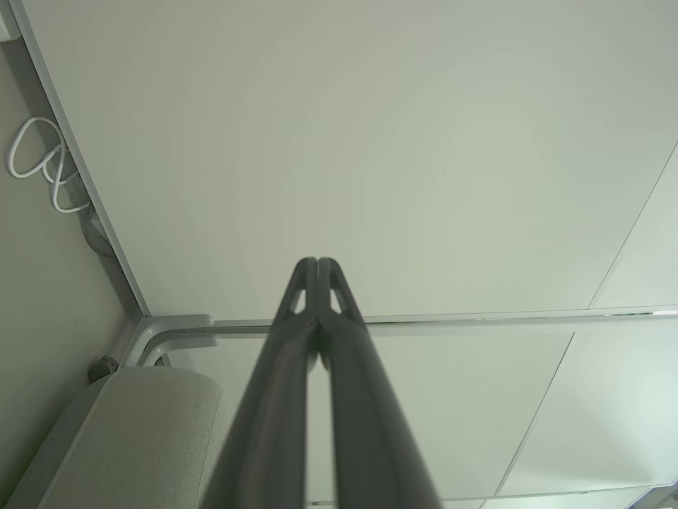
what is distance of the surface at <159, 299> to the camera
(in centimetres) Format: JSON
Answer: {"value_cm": 88.0}
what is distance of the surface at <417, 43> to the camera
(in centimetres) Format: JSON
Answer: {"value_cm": 57.3}
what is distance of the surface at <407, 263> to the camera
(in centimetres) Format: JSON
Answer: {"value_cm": 84.2}
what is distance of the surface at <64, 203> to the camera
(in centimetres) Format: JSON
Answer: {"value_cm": 70.4}
